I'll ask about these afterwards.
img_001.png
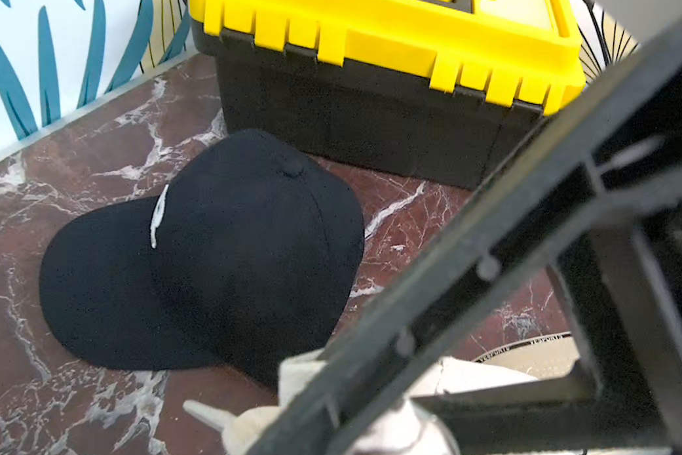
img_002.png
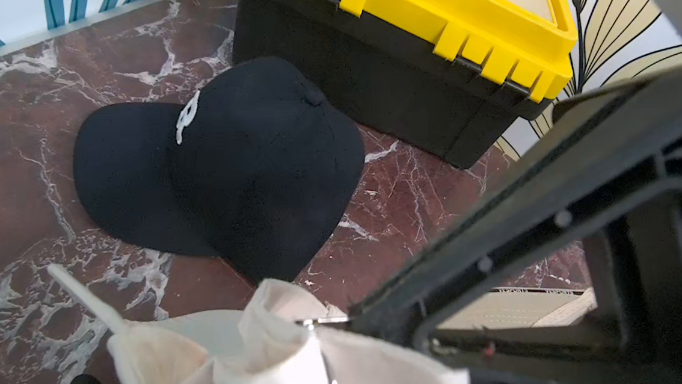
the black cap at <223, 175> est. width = 16 centimetres
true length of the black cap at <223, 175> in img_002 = 25 centimetres
